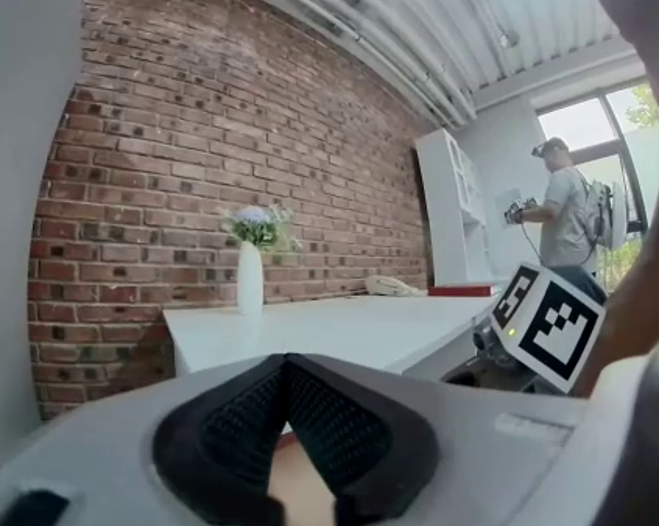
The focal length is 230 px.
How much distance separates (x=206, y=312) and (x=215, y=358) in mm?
410

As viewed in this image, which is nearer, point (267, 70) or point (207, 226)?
point (207, 226)

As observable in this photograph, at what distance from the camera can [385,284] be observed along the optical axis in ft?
3.568

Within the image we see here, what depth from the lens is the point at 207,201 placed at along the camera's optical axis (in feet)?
2.311

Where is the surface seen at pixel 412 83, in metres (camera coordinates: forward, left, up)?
(1.824, -0.829, 1.600)

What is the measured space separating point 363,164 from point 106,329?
1.445 metres

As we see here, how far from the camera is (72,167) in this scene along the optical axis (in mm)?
392

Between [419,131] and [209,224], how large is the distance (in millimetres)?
2238

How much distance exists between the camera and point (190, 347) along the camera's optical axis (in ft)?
0.986

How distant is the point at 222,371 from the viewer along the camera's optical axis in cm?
8.7

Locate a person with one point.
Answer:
(563, 209)

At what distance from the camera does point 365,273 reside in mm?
1270

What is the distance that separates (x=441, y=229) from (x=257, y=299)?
5.049 ft

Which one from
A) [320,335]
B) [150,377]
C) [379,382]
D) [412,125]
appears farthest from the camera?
[412,125]

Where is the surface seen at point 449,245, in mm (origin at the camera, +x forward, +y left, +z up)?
(1682, -870, 119)

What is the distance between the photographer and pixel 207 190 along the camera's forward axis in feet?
2.309

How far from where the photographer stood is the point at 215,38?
28.14 inches

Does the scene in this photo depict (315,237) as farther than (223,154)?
Yes
